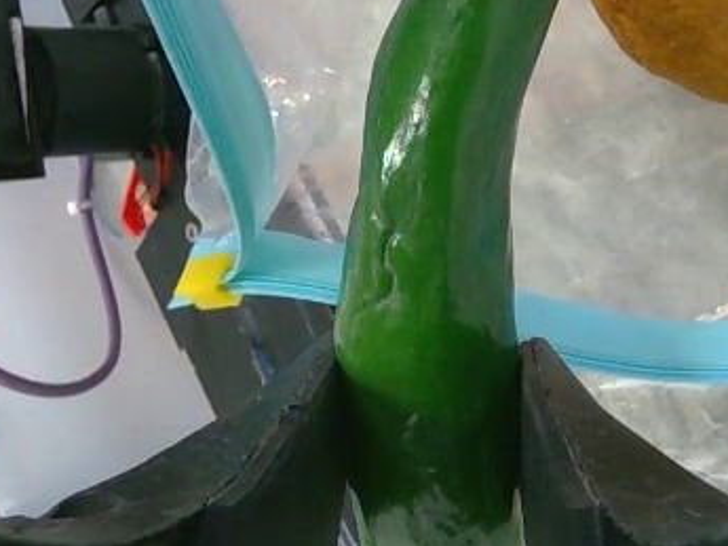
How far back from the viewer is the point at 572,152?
0.897 ft

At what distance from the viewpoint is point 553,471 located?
8.7 centimetres

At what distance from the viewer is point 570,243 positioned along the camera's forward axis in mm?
280

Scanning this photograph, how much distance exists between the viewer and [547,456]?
0.09 metres

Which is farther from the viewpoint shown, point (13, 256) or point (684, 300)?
point (13, 256)

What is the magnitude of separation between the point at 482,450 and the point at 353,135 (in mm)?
243

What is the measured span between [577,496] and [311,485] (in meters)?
0.04

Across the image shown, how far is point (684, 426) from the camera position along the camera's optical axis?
25.9cm

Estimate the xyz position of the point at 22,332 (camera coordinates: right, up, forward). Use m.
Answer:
(-0.252, -0.043, 0.649)

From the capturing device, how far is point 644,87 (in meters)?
0.25

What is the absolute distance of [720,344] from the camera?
0.16m

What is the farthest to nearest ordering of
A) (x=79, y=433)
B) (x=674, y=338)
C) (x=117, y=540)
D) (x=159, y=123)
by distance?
(x=79, y=433) > (x=159, y=123) > (x=674, y=338) > (x=117, y=540)

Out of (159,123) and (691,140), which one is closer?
(691,140)

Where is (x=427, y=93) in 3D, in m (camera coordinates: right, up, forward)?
(0.008, 0.023, 0.107)

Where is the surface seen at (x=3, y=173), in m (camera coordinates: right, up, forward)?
(-0.153, 0.043, 0.372)

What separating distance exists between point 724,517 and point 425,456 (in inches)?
2.42

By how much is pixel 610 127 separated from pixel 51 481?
21.43 inches

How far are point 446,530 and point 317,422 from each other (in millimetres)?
32

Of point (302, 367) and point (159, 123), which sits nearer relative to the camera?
point (302, 367)

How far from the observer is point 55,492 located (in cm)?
65.3

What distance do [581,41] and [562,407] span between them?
190 millimetres

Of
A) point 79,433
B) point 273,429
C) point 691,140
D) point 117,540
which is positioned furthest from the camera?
point 79,433

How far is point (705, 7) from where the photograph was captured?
0.487 ft
